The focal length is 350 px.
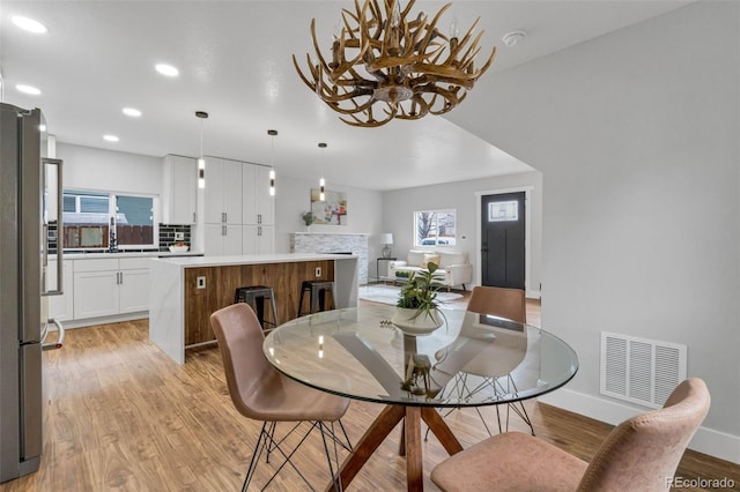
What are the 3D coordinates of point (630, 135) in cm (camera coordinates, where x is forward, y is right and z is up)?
(214, 158, 67)

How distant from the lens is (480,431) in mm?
2170

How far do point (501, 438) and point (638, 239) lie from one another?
1639mm

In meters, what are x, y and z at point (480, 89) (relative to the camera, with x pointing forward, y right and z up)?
(2.87, 0.90, 1.27)

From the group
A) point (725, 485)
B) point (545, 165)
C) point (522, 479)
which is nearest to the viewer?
point (522, 479)

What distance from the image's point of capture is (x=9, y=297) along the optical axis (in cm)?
168

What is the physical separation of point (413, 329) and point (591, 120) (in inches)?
70.7

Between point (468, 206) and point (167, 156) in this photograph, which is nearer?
point (167, 156)

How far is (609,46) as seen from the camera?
2.20 metres

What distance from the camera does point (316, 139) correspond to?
4664 millimetres

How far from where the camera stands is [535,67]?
2.53 metres

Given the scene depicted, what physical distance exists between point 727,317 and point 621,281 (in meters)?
0.49

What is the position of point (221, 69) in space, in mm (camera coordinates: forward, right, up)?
(2740, -1154, 1370)

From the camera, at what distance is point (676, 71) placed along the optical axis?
77.7 inches

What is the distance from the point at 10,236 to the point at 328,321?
5.36 ft

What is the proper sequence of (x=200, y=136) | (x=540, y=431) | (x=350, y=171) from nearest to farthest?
(x=540, y=431), (x=200, y=136), (x=350, y=171)

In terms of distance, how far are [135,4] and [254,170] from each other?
4.24 m

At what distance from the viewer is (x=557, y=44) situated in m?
2.33

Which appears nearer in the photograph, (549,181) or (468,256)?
(549,181)

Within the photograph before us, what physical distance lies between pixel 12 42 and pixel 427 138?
12.7 feet

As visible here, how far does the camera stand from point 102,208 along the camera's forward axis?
207 inches

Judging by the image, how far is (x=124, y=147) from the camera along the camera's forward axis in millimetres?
5031

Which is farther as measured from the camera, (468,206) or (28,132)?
(468,206)
